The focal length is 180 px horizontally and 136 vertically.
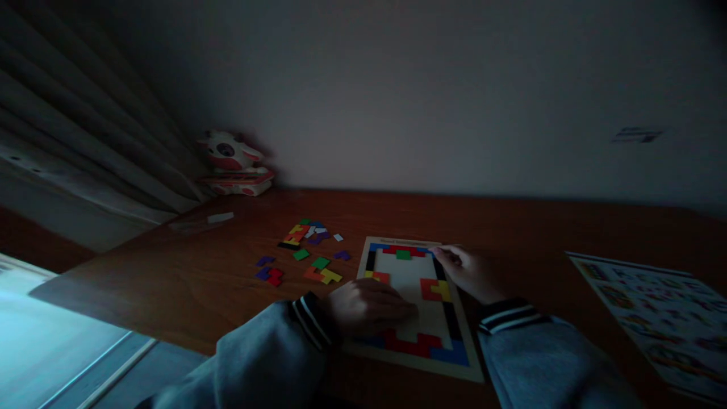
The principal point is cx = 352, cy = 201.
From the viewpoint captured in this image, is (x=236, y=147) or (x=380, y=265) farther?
(x=236, y=147)

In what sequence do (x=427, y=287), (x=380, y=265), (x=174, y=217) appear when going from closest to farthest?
(x=427, y=287) → (x=380, y=265) → (x=174, y=217)

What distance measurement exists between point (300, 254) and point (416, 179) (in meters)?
0.594

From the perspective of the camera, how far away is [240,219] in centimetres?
55.9

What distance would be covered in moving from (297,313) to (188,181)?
697 millimetres

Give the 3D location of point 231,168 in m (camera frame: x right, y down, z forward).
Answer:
(-0.462, -0.168, 0.672)

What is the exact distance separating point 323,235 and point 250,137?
53.7cm

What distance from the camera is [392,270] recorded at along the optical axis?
35.0cm

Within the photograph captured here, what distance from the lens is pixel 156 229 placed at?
1.791ft

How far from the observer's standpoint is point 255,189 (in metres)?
0.674

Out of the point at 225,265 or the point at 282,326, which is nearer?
the point at 282,326

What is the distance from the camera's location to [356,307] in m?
0.233

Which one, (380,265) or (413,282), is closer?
(413,282)

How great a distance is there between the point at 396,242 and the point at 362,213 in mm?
159

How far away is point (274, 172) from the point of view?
2.373 ft

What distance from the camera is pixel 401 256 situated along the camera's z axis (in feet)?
1.251

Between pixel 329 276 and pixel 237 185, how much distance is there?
58.1 centimetres

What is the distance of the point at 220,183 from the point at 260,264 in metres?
0.507

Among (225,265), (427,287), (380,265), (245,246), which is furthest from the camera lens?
(245,246)

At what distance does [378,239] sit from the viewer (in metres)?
0.433

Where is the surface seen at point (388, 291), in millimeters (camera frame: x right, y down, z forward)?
(58, 187, 279)

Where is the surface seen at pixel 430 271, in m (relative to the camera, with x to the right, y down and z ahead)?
(0.155, 0.180, 0.347)

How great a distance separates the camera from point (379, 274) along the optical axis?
343 mm
